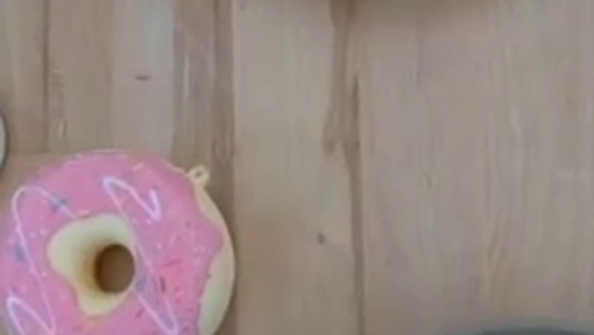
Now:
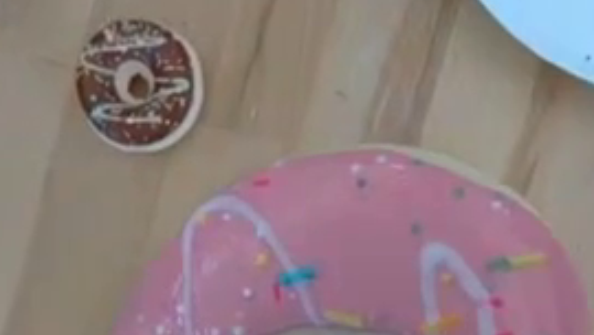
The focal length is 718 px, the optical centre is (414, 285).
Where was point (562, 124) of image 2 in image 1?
[370, 34]
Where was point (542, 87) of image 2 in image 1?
[339, 2]
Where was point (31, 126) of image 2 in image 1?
out of view
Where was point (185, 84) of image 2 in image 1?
out of view
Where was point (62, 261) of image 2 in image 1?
out of view
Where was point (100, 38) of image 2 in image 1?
out of view
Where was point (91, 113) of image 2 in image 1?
out of view
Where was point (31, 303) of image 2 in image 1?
out of view
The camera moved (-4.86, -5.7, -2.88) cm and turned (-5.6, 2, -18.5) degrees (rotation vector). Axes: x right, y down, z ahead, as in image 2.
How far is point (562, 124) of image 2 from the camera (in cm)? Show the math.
In image 1: (370, 34)
Lens distortion: small
Corrected for the turn = (370, 34) rotated by (5.6, -2, 18.5) degrees = (440, -52)
Parallax in y = -52 - 124 = -176 px
Pixels from centre = -52 - 285 = -337 px
Depth = (focal length * move down - pixels from centre * move ahead) / parallax = (718 * (-5.7) - (-337) * (-2.88)) / (-176) = (-4092.6 - 970.56) / (-176) = -5063.16 / (-176) = 28.8 cm
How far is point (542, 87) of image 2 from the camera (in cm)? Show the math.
In image 1: (339, 2)
Lens distortion: small
Corrected for the turn = (339, 2) rotated by (5.6, -2, 18.5) degrees = (420, -96)
Parallax in y = -96 - 87 = -183 px
Pixels from centre = -96 - 285 = -381 px
Depth = (focal length * move down - pixels from centre * move ahead) / parallax = (718 * (-5.7) - (-381) * (-2.88)) / (-183) = (-4092.6 - 1097.28) / (-183) = -5189.88 / (-183) = 28.4 cm
